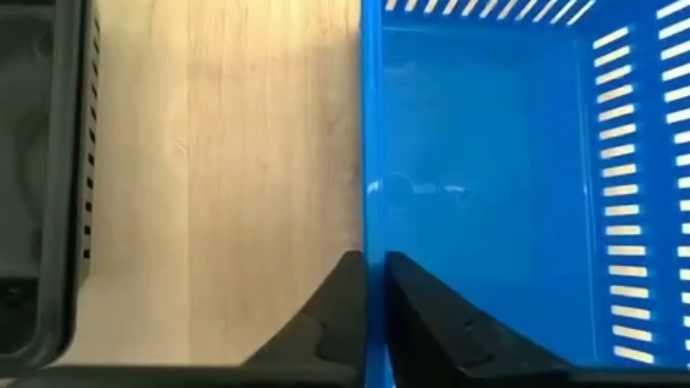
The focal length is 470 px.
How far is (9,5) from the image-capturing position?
13.2cm

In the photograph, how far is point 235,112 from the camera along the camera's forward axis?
0.151 meters

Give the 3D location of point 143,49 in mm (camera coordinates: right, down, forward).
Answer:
(-66, -47, 147)

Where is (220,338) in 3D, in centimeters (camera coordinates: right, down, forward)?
(-3.9, 4.5, 14.3)

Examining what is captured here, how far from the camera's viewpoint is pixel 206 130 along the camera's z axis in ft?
0.487

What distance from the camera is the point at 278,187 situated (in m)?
0.151

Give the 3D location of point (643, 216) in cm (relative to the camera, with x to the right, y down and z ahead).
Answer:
(9.4, 0.7, 15.0)

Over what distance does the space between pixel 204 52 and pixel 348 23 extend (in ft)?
0.165

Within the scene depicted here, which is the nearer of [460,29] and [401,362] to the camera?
[401,362]

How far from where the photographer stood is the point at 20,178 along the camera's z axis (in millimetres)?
130

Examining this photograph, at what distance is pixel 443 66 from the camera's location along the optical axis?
0.529 ft

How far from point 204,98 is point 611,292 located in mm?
150

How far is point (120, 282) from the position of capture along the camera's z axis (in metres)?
0.138

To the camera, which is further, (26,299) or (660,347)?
(660,347)

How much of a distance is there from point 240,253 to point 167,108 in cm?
5.2

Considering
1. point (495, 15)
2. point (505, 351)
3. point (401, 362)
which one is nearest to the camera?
point (505, 351)

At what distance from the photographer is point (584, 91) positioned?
0.169 meters

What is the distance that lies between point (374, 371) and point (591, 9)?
142mm

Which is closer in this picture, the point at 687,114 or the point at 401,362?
the point at 401,362

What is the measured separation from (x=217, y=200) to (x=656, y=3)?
0.486ft

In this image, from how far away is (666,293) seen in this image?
0.467 feet

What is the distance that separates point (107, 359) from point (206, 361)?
0.095 ft

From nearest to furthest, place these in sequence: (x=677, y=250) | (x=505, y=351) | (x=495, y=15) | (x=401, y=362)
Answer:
(x=505, y=351)
(x=401, y=362)
(x=677, y=250)
(x=495, y=15)
